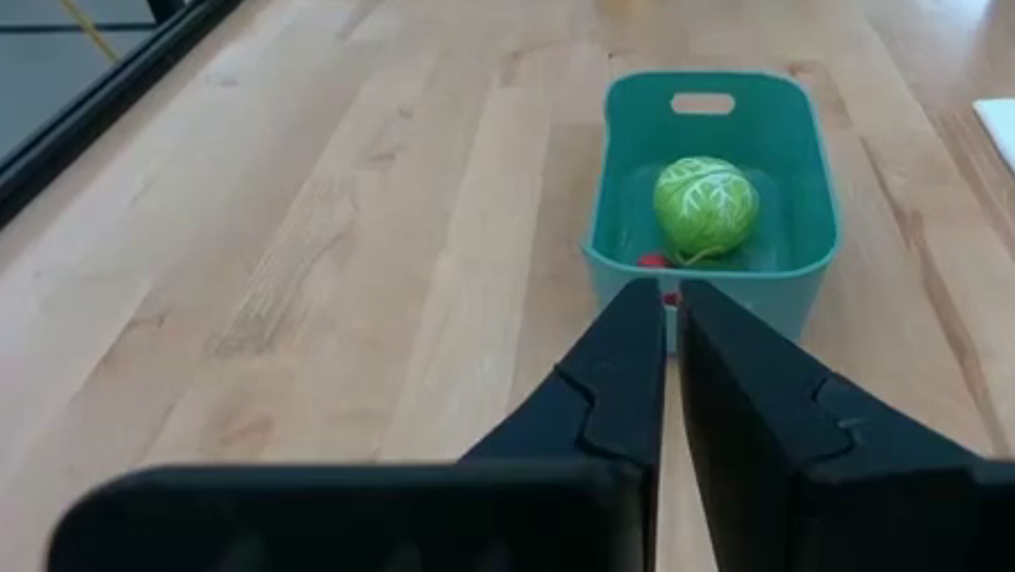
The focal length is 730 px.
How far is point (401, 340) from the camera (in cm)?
32.2
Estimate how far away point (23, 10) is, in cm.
273.6
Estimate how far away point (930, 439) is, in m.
0.062
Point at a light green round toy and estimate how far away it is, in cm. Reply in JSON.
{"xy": [704, 195], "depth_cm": 32.7}
